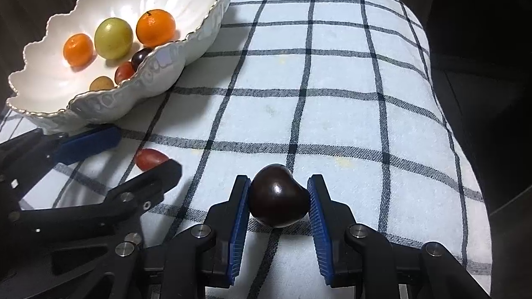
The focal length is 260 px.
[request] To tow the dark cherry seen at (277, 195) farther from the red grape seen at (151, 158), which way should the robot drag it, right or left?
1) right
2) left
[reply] 1
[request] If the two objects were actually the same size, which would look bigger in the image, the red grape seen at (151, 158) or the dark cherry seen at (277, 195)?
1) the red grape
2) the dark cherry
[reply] 2
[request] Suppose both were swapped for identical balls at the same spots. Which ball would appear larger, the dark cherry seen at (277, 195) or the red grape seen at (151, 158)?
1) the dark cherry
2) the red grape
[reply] 1
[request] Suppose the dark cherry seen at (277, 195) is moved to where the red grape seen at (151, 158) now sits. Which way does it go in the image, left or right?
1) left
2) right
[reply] 1
